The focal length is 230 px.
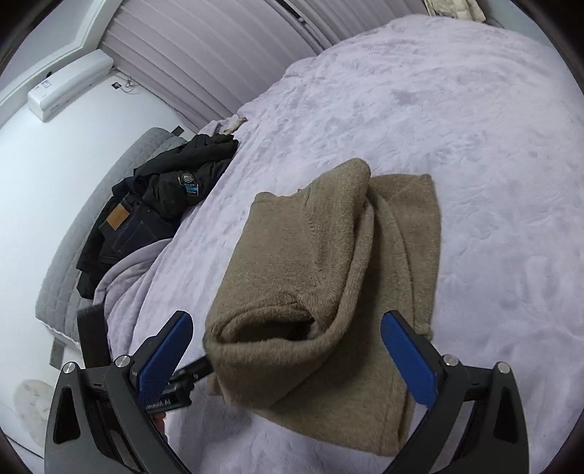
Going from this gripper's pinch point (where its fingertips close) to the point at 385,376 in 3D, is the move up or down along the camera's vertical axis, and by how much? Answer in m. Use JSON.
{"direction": "down", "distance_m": 0.051}

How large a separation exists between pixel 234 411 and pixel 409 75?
59.2 cm

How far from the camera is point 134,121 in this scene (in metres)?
1.421

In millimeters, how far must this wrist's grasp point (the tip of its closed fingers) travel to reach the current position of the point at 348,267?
55

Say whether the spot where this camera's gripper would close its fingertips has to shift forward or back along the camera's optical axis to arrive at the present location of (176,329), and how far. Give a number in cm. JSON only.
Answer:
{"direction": "back", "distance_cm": 4.1}

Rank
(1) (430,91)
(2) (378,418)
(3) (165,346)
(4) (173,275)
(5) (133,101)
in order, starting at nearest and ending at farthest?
1. (3) (165,346)
2. (2) (378,418)
3. (1) (430,91)
4. (4) (173,275)
5. (5) (133,101)

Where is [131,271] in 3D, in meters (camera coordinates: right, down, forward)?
(-0.566, 0.084, 0.679)

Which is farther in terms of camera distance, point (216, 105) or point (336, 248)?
point (216, 105)

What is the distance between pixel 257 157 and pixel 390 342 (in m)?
0.525

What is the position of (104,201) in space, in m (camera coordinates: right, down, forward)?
(-1.114, -0.289, 1.019)

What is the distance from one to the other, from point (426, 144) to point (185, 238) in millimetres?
640

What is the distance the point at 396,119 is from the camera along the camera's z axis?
0.256 metres

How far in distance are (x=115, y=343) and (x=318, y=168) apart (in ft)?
2.652

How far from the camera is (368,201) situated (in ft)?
0.622

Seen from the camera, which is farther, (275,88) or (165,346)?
(275,88)

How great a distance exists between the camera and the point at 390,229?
18.2 centimetres

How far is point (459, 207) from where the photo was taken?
0.151 m

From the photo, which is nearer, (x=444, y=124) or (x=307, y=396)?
(x=307, y=396)

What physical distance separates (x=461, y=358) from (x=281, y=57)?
1.901 m

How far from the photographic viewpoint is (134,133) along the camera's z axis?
1.411 metres

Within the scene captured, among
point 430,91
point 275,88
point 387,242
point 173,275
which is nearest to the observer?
point 387,242

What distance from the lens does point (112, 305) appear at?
0.638m

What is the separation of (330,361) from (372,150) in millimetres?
263

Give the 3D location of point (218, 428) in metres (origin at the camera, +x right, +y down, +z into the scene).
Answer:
(-0.079, 0.210, 0.191)

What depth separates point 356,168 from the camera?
193 mm

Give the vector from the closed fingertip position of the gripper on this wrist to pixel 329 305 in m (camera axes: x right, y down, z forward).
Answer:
(0.027, 0.000, 0.013)

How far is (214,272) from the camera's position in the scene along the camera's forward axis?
1.285 feet
